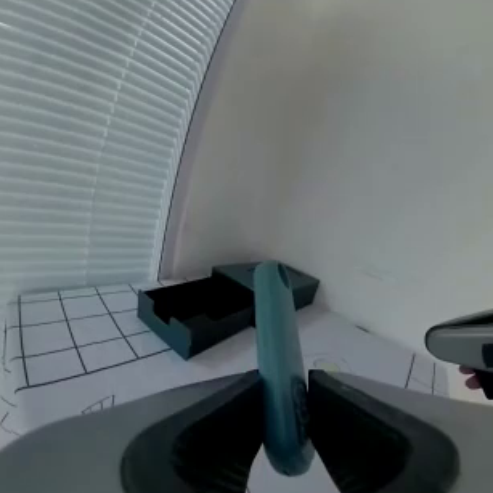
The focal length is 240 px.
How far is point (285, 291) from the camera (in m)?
0.125
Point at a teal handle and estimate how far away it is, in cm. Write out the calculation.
Position in the image: (281, 366)
Endpoints: (258, 371), (302, 366)
Apparent size = sqrt((302 - 258)^2 + (371 - 366)^2) = 44 px
Physical size ≈ 1.9 cm
Distance from the camera = focal length * physical size / apparent size = 240 * 1.9 / 44 = 10.4 cm
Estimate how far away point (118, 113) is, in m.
0.353
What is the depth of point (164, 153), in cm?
45.7
